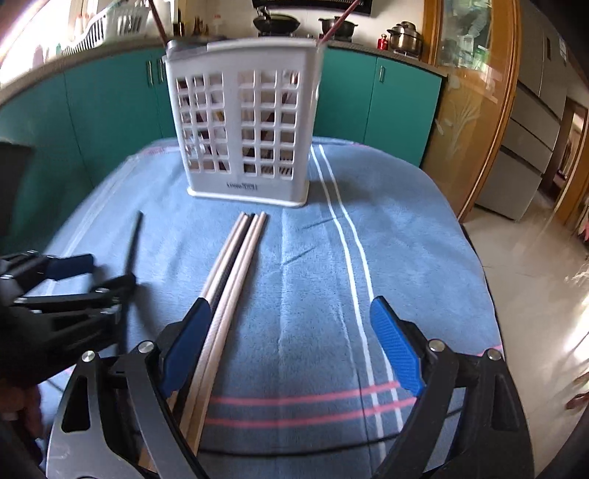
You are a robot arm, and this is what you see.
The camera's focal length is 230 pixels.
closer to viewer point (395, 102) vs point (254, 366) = Point (254, 366)
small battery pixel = Not in frame
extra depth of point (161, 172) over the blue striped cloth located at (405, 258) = 89 millimetres
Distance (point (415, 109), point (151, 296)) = 1503 millimetres
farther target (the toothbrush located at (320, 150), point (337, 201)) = Not in frame
